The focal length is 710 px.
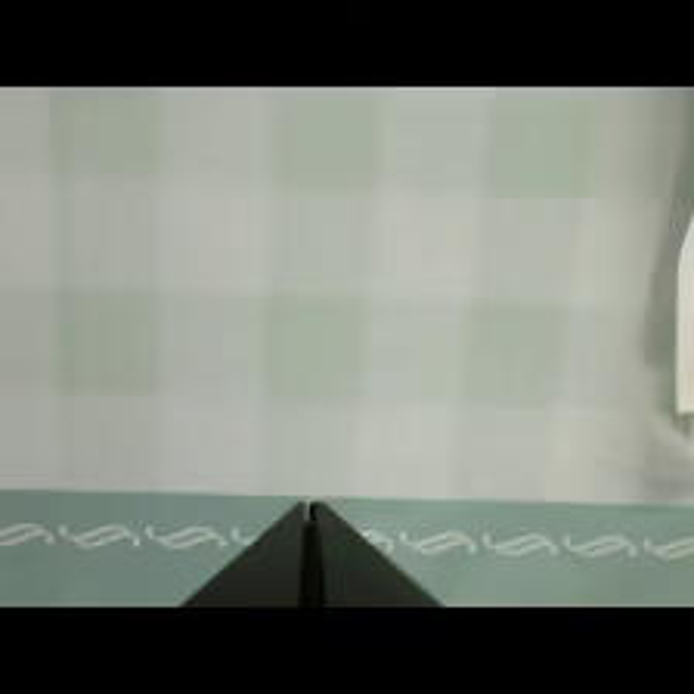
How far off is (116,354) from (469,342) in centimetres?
14.8

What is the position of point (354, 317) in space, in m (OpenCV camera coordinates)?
(0.022, -0.028, 0.296)

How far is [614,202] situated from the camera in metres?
0.292

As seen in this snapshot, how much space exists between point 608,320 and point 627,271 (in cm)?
2.2

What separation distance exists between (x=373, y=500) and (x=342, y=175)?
13.9 centimetres

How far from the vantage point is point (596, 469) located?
0.319 metres

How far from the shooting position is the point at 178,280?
286 millimetres

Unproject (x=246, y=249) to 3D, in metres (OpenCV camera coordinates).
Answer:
(-0.022, -0.055, 0.285)

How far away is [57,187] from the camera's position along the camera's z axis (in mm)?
275

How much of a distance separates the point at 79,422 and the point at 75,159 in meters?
0.106

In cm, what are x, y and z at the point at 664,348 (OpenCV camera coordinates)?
(15.7, -1.6, 30.8)

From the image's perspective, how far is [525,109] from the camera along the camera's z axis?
0.279 meters

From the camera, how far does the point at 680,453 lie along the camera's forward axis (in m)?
0.318

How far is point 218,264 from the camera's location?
286mm

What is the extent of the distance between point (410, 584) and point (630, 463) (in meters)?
0.220

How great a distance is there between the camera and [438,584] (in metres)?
0.324

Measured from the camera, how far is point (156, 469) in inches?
12.00
